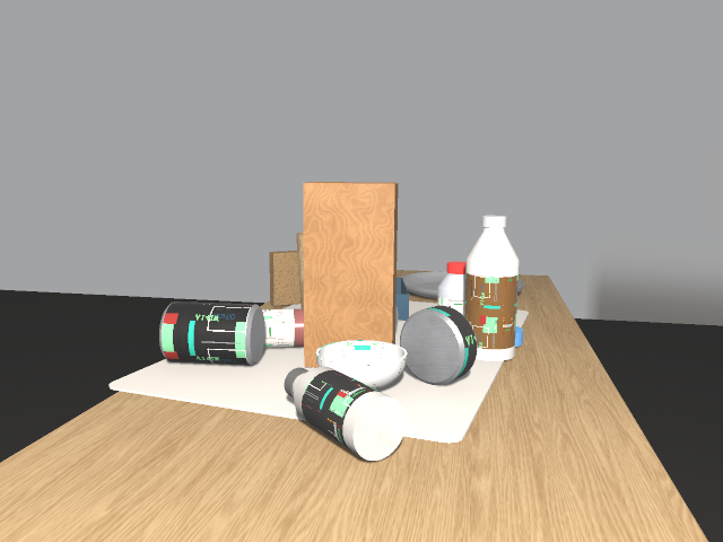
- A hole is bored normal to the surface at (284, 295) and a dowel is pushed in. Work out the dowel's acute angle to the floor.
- 0°
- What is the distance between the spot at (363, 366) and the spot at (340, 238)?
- 16 cm
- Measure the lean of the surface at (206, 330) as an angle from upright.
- 20°
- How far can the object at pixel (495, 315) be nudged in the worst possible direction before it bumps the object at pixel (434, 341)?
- 9 cm
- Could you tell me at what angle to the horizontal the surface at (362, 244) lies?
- 90°
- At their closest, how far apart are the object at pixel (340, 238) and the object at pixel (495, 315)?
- 9 cm
